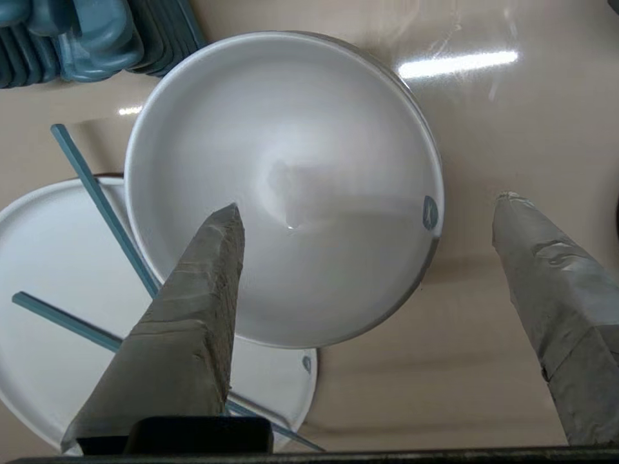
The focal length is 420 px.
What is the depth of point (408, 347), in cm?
30.3
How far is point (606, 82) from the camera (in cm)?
23.8
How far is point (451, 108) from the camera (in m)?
0.246
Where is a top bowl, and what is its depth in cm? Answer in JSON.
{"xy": [287, 160], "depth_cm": 18.6}
